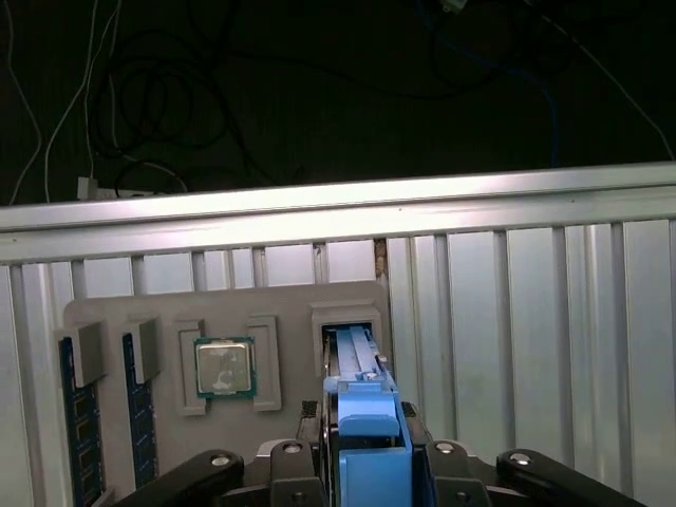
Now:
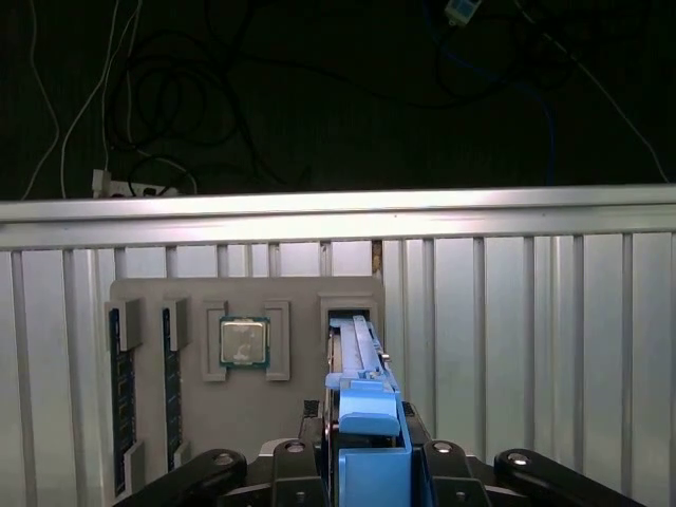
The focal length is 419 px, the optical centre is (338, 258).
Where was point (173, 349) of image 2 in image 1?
[140, 381]
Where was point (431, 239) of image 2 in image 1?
[443, 234]
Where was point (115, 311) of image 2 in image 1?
[67, 340]
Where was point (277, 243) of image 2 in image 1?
[262, 247]
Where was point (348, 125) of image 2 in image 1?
[342, 120]
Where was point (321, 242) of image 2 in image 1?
[314, 244]
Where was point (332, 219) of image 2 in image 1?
[325, 216]
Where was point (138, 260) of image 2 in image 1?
[100, 274]
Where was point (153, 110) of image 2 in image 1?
[138, 113]
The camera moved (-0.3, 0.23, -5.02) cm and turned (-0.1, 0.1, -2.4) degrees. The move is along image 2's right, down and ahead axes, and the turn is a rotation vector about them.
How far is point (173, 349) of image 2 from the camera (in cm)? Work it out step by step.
Match in image 1: (140, 381)
Lens distortion: small
Without the rotation = (140, 381) rotated by (0.1, -0.1, 2.4) degrees = (134, 372)
Shift in x = 134 - 173 = -39 px
Pixels from centre = 134 - 338 = -204 px
Depth = (focal length · move right - pixels from centre · move ahead) / shift = (419 · (-0.3) - (-204) · (-5.02)) / (-39) = (-125.7 - 1024.08) / (-39) = -1149.78 / (-39) = 29.5 cm
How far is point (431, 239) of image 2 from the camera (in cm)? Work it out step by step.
Match in image 1: (443, 234)
Lens distortion: small
Without the rotation = (443, 234) rotated by (0.1, -0.1, 2.4) degrees = (443, 238)
Shift in x = 443 - 431 = 12 px
Pixels from centre = 443 - 338 = 105 px
Depth = (focal length · move right - pixels from centre · move ahead) / shift = (419 · (-0.3) - 105 · (-5.02)) / 12 = (-125.7 - (-527.1)) / 12 = 401.4 / 12 = 33.4 cm
